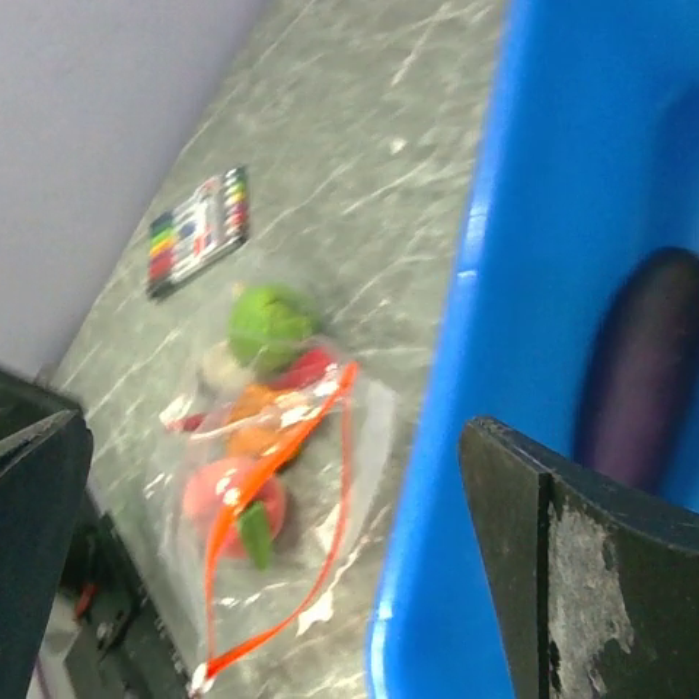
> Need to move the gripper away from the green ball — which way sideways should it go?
right
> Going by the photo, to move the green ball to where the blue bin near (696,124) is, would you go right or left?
right
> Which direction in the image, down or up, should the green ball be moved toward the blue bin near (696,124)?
up
